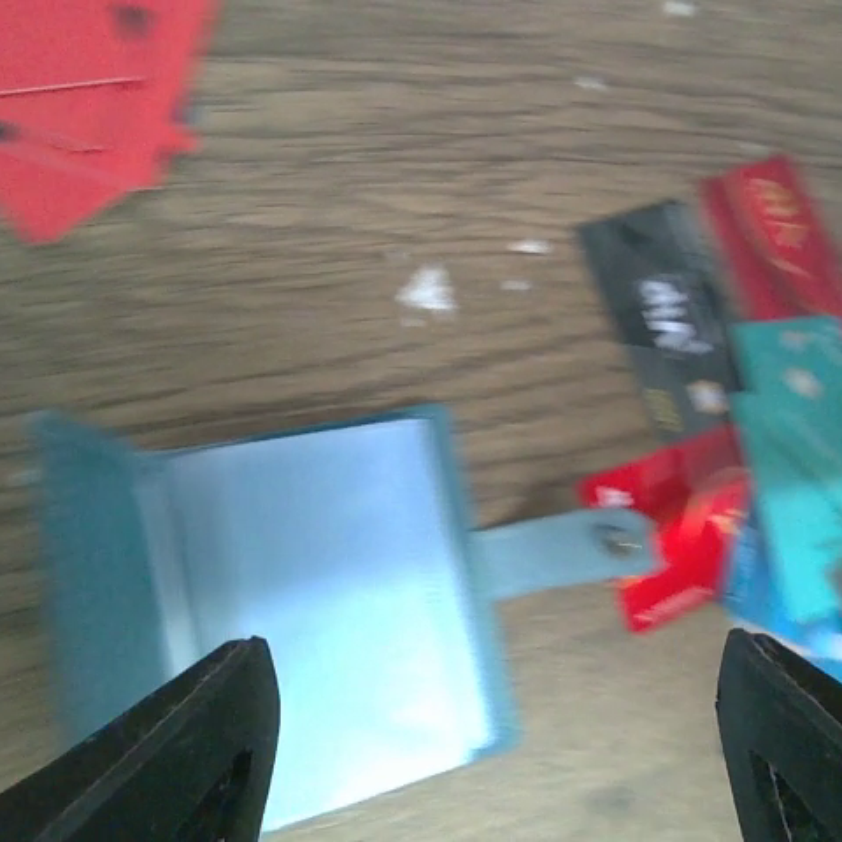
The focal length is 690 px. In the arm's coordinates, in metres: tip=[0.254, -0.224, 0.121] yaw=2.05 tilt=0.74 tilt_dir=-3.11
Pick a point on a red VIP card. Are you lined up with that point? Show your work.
Red VIP card: at (688, 486)
Spot straight below the gripper: (368, 631)
Gap right in the picture: about 0.114 m
Gap up in the picture: about 0.044 m
Picture right, in the arm's axes = (cos(yaw), sin(yaw)) = (cos(2.05), sin(2.05)) = (-0.461, 0.887)
Picture up, in the arm's axes = (-sin(yaw), cos(yaw)) = (-0.887, -0.461)
Move = gap right * picture right + gap up * picture up = 0.114 * (-0.461, 0.887) + 0.044 * (-0.887, -0.461) = (-0.092, 0.081) m
Target = tip + move = (0.254, -0.224) + (-0.092, 0.081) = (0.162, -0.143) m
Length of the move = sqrt((-0.092)^2 + 0.081^2) = 0.123 m
Lined up (within 0.02 m)? 0.123 >= 0.02, so no
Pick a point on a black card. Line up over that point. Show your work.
Black card: at (649, 258)
Spot straight below the gripper: (368, 631)
Gap right in the picture: about 0.102 m
Gap up in the picture: about 0.129 m
Picture right, in the arm's axes = (cos(yaw), sin(yaw)) = (cos(2.05), sin(2.05)) = (-0.461, 0.887)
Picture up, in the arm's axes = (-sin(yaw), cos(yaw)) = (-0.887, -0.461)
Move = gap right * picture right + gap up * picture up = 0.102 * (-0.461, 0.887) + 0.129 * (-0.887, -0.461) = (-0.161, 0.031) m
Target = tip + move = (0.254, -0.224) + (-0.161, 0.031) = (0.093, -0.193) m
Length of the move = sqrt((-0.161)^2 + 0.031^2) = 0.164 m
Lined up before moving (within 0.02 m)? 0.164 >= 0.02, so no
